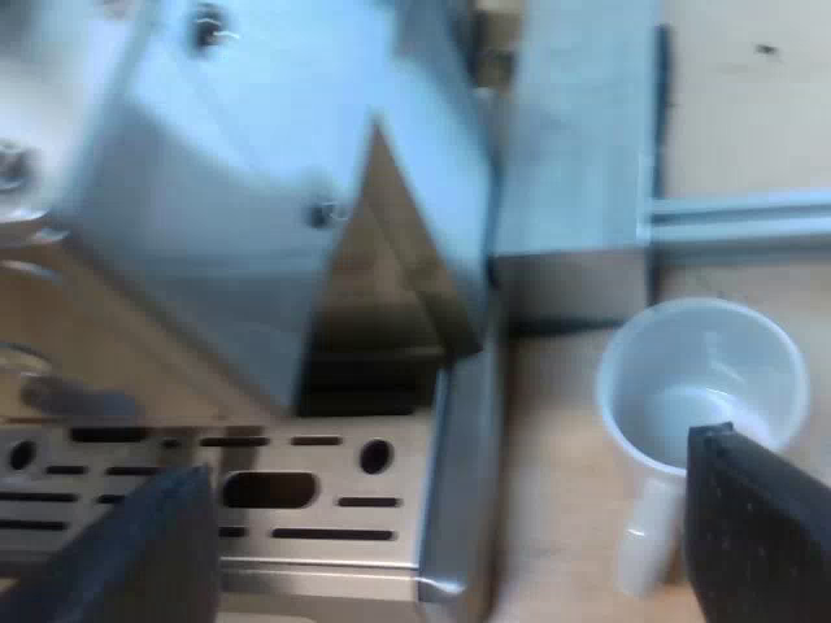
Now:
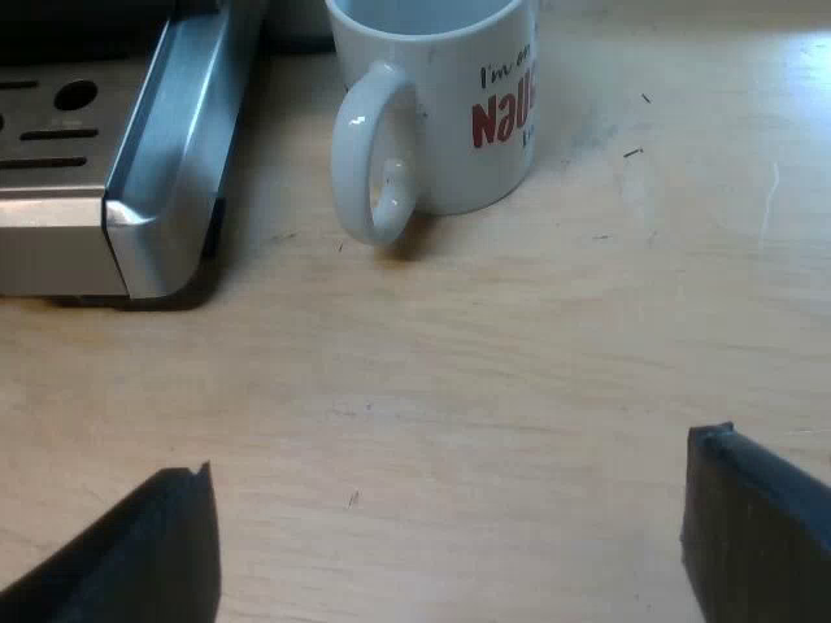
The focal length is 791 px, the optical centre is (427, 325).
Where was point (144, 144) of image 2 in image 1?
[440, 513]
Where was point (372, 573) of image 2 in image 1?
out of view
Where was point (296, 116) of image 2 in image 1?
[543, 409]
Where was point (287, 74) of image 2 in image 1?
[529, 360]
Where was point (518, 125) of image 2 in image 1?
hidden
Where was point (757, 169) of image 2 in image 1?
out of view
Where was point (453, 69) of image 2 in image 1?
hidden
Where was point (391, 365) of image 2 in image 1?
out of view
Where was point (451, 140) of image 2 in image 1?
hidden
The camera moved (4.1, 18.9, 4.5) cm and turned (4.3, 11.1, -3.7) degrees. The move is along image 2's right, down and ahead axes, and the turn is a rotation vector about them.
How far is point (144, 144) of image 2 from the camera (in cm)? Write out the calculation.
Match in image 1: (440, 513)
Lens distortion: small
With the camera's turn undone = (440, 513) rotated by (-4.3, -11.1, 3.7) degrees = (269, 576)
Disparity in y = 576 - 144 = 432 px
Pixels from centre = 576 - 325 = 251 px
Depth = (focal length * move down - pixels from centre * move ahead) / disparity = (791 * 18.9 - 251 * 4.5) / 432 = (14949.9 - 1129.5) / 432 = 13820.4 / 432 = 32.0 cm
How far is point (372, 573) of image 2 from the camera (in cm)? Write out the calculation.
Match in image 1: out of view, so can't triangulate
Estimated depth: about 27.3 cm
